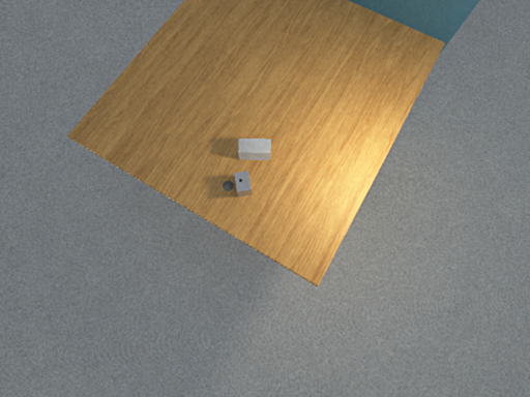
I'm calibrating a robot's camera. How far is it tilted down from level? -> 74°
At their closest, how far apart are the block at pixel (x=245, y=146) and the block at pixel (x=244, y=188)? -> 6.8 centimeters
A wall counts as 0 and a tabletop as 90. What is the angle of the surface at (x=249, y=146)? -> 90°
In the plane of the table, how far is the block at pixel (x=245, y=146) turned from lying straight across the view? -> 1°
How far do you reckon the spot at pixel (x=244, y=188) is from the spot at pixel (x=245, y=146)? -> 16.1 centimeters
